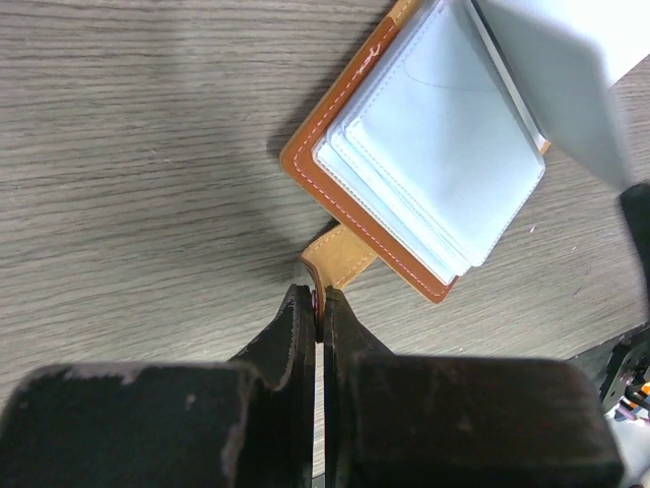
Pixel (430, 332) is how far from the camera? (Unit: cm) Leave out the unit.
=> 21.0
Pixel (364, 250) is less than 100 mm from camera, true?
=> no
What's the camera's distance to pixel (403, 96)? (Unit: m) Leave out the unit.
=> 0.126
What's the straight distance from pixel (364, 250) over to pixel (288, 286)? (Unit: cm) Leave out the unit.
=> 3.2
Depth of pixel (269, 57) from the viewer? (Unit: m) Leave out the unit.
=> 0.116
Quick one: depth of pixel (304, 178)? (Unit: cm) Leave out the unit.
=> 12.8
